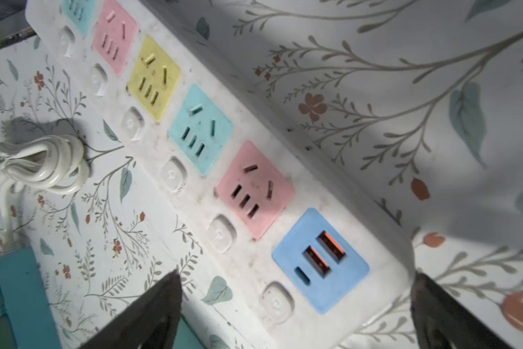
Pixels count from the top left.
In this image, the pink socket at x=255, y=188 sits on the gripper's left.
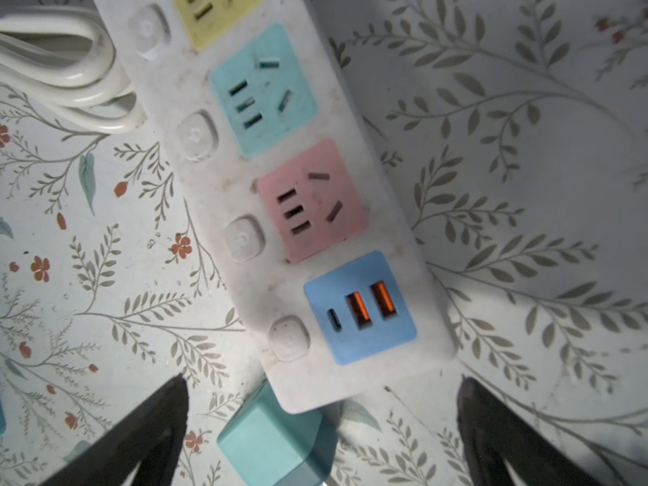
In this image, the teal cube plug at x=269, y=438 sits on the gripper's left.
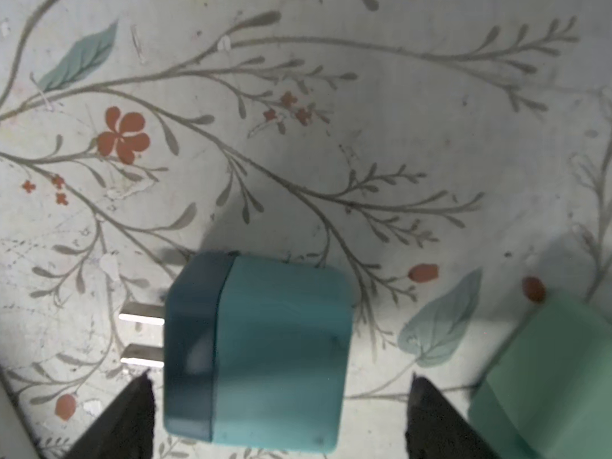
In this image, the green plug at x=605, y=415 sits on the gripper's right.
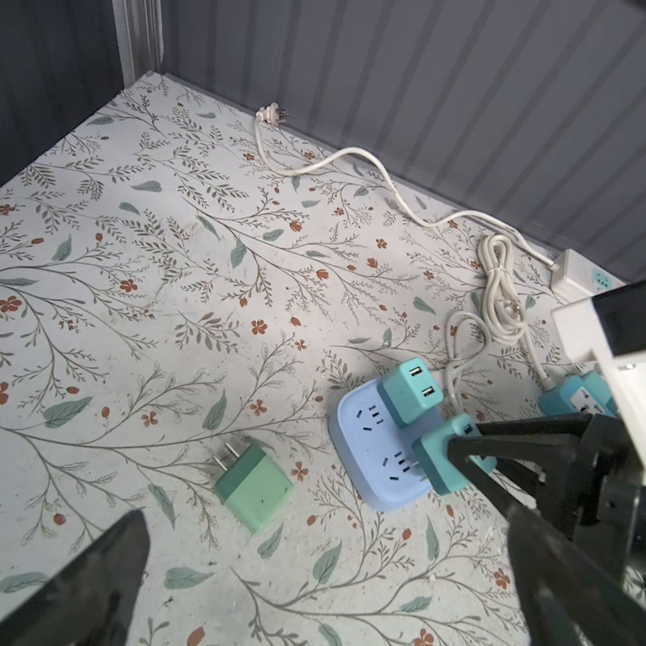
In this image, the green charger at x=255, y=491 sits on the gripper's left.
